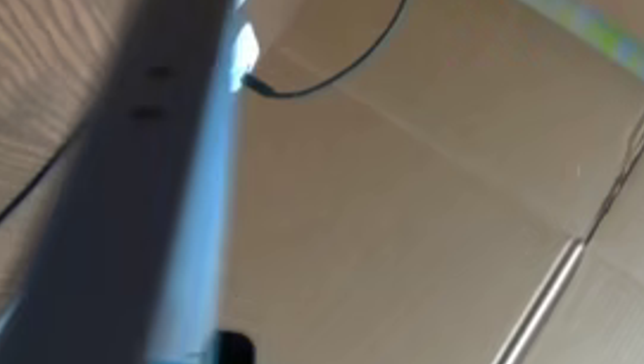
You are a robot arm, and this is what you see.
Distance of the spot at (314, 120) from the lens? Reply in plain English.

The spot at (314, 120) sits about 939 mm away.

Straight-line distance, the spot at (360, 105) to the spot at (588, 272)? Reply in plain English.

About 338 mm apart.

Tell me how far into the scene the spot at (504, 296) sits, measured from the camera. Reply in plain English.

925 mm from the camera.

Less than 2000 mm from the camera: is that where the spot at (360, 105) is? Write 1 for yes and 0 for no.

1

So how far is the spot at (573, 167) from the spot at (314, 120)? Reply in plain English.

Around 319 mm.

